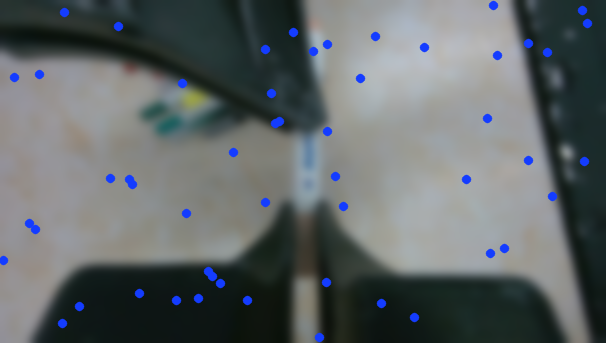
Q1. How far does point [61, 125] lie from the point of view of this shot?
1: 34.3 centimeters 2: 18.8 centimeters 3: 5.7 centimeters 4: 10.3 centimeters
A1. 1

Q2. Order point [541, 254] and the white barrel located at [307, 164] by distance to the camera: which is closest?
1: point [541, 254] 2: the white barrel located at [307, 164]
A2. 2

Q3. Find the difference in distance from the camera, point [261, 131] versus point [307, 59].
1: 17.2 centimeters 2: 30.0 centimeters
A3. 1

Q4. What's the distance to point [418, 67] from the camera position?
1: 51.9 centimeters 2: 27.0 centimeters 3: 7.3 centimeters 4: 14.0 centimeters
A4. 2

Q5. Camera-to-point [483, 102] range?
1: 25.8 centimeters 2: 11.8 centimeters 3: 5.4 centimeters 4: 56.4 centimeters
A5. 1

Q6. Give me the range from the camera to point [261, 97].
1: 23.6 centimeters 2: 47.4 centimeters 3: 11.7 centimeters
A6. 3

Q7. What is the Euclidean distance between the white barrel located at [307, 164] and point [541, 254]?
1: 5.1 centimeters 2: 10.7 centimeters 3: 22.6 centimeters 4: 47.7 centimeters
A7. 3

